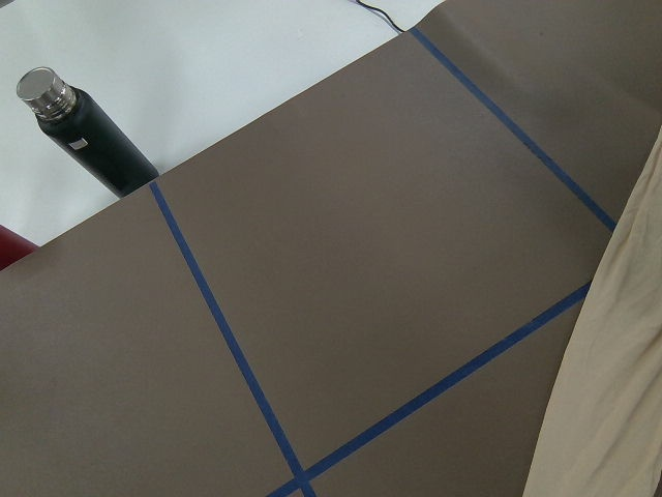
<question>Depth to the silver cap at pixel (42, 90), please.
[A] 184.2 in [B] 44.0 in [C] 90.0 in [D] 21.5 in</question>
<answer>D</answer>
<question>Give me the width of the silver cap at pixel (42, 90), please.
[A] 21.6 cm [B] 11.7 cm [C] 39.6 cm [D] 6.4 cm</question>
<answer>D</answer>
